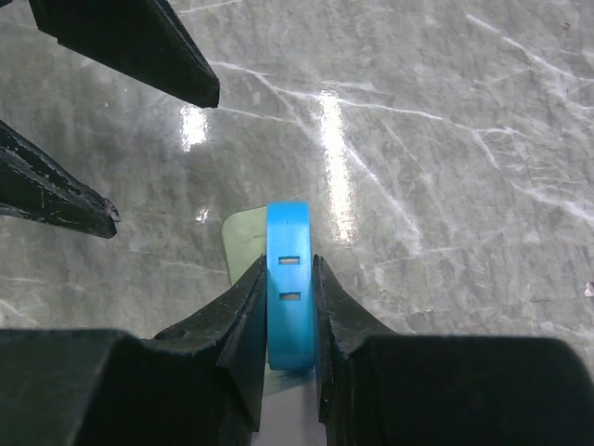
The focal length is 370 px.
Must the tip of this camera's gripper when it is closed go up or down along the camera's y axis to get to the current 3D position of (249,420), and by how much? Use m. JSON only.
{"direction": "down", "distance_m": 0.018}

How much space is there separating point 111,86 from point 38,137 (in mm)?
58

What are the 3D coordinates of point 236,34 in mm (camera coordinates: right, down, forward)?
(-46, -127, 247)

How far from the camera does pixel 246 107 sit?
0.239 meters

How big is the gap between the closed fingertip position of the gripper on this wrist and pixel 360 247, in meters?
0.087

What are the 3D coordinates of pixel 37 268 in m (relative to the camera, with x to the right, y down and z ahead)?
(-0.166, 0.030, 0.225)

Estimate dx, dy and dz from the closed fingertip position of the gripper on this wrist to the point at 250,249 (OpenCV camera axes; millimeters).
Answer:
(-23, -4, 43)

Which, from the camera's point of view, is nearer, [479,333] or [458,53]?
[479,333]

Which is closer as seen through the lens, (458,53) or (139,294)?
(139,294)

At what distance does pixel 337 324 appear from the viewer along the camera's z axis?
8.0 centimetres

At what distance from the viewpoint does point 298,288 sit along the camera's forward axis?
0.351 feet

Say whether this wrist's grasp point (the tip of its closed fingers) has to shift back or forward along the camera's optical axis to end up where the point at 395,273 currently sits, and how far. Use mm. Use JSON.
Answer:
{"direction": "forward", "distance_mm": 75}

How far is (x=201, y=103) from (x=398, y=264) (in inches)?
5.80

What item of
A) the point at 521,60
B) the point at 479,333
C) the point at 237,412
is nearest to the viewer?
the point at 237,412

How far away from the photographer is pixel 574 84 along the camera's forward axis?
0.242 meters

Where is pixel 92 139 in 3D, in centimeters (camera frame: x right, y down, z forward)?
(-13.8, -5.3, 23.6)

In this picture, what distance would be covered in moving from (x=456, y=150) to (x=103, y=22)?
20.2cm

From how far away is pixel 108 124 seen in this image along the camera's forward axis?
9.37 inches

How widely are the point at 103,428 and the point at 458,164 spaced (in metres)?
0.241

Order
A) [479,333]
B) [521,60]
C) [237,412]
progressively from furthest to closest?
[521,60] > [479,333] > [237,412]

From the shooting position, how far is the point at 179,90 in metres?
0.141

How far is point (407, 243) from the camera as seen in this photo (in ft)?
0.744

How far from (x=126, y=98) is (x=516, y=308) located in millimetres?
282

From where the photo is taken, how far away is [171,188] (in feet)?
0.760

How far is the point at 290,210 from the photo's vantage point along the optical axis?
13.6 centimetres

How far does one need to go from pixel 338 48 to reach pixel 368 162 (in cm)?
8.1

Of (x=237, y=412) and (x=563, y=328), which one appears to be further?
(x=563, y=328)
